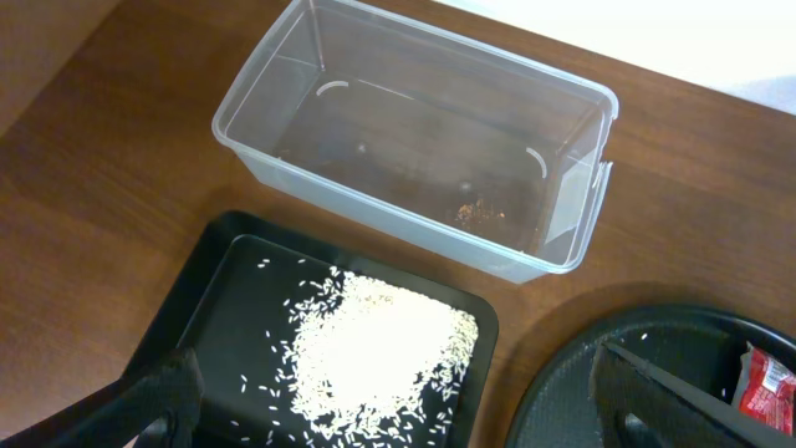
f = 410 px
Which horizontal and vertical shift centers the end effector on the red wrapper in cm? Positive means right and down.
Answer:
(32.1, 20.5)
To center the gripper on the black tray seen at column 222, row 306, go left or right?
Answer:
left
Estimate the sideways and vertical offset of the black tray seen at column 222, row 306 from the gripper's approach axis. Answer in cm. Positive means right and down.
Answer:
(-16.4, 15.9)
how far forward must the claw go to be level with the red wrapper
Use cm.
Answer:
18.4
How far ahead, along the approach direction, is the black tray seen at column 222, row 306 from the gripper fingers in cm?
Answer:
22.9
